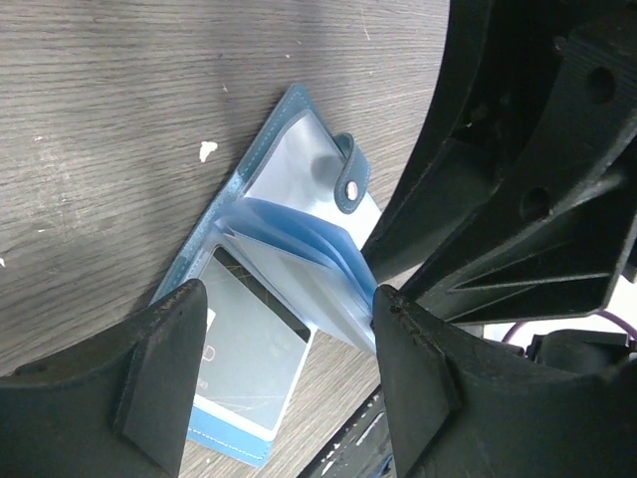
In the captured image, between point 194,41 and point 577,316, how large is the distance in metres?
0.171

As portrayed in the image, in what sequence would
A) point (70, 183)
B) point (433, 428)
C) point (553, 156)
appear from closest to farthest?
point (433, 428)
point (553, 156)
point (70, 183)

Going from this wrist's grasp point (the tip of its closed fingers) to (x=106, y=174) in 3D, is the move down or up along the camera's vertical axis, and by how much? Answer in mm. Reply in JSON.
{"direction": "up", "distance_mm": 40}

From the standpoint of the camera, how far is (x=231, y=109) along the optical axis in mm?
179

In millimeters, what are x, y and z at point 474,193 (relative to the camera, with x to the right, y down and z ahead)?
(58, -17, 164)

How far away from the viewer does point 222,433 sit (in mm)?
180

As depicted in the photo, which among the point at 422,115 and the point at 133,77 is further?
the point at 422,115

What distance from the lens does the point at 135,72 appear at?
14.3 cm

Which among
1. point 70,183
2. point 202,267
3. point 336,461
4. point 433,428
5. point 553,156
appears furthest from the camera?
point 336,461

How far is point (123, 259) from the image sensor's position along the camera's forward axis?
0.147 metres

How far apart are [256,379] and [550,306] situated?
124 millimetres

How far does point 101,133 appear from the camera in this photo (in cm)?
13.6

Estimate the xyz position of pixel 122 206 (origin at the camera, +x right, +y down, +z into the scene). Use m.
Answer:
(-0.068, -0.011, 0.145)

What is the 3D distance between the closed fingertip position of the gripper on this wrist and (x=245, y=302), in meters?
0.043

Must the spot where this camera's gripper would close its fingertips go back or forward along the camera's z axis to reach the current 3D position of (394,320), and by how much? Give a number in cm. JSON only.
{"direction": "back", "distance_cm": 3.5}

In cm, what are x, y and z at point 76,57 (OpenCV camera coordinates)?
(-7.4, -5.6, 12.7)

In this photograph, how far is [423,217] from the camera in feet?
0.546

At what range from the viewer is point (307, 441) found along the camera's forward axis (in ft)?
0.824

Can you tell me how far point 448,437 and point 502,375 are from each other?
16mm

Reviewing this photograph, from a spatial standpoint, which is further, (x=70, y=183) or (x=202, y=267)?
(x=202, y=267)

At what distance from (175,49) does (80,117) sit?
0.150 feet

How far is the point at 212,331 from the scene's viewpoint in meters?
0.170

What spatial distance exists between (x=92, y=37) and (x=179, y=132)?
0.042 meters

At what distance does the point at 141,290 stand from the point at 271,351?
0.072 metres

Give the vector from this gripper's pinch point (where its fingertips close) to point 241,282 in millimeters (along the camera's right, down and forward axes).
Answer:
(-22, 0, 33)

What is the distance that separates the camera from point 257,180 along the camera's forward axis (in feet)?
0.590

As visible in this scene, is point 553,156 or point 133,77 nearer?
point 553,156
